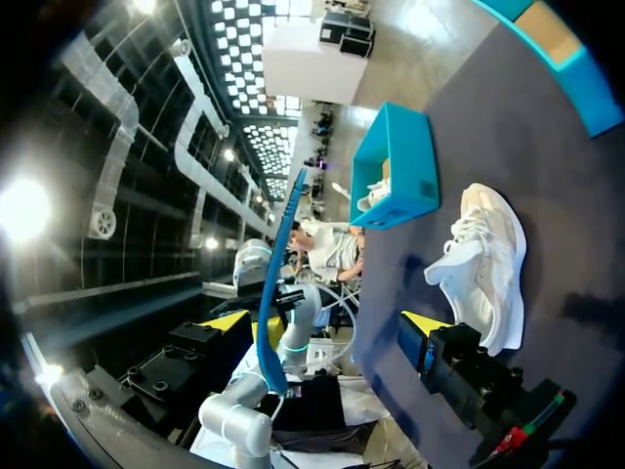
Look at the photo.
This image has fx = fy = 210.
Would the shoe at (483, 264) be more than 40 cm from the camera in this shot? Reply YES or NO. NO
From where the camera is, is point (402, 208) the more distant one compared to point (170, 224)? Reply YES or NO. NO
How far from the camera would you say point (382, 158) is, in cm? about 77 cm
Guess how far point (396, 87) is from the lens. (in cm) about 225 cm
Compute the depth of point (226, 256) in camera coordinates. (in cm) about 768 cm
